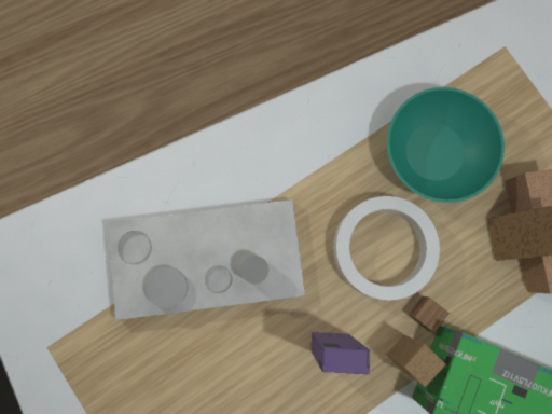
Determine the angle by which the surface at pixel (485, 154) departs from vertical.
35°
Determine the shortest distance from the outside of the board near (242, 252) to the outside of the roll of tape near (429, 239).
3.5 cm
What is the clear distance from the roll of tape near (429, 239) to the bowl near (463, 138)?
1.1 cm
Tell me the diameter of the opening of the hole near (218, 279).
2.7 cm
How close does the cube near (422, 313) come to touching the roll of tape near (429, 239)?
1.1 cm
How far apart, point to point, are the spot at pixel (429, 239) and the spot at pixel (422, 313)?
7.1 cm
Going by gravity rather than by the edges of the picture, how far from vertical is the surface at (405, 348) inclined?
0°
